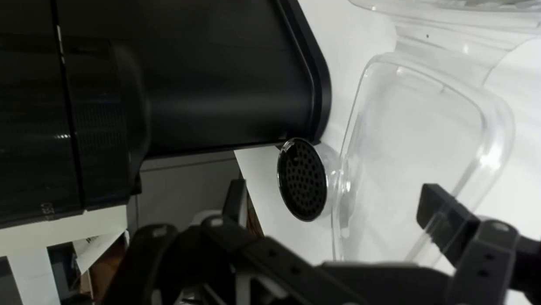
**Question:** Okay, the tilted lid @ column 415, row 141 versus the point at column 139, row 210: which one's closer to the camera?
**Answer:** The tilted lid @ column 415, row 141.

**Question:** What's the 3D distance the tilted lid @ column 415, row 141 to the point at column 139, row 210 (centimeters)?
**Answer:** 180.6 centimetres.

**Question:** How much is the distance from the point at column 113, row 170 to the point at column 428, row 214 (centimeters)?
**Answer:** 20.4 centimetres.

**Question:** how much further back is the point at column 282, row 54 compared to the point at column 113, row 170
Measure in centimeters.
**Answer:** 11.5 centimetres.

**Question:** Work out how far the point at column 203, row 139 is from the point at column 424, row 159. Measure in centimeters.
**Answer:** 19.5 centimetres.

